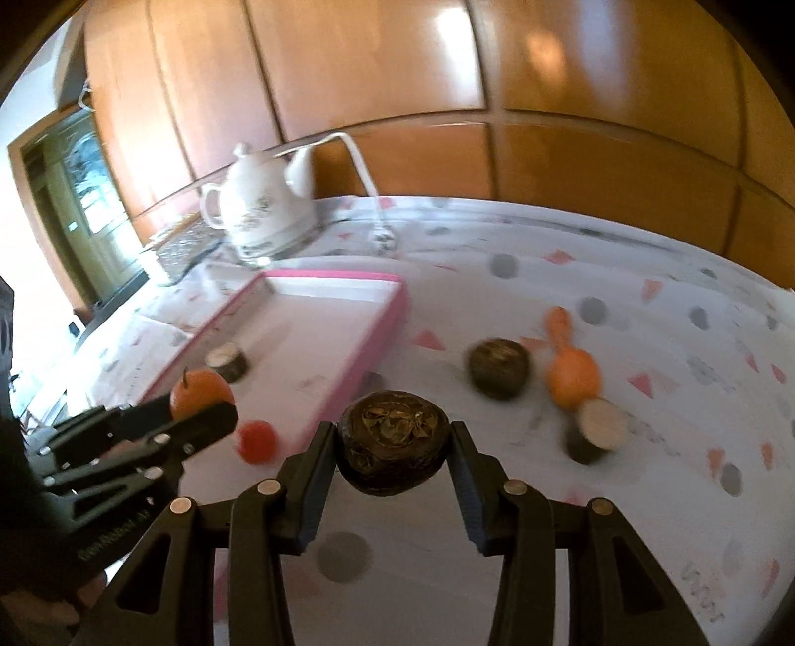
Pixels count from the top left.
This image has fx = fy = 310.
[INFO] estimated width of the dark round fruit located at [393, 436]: 4 cm.
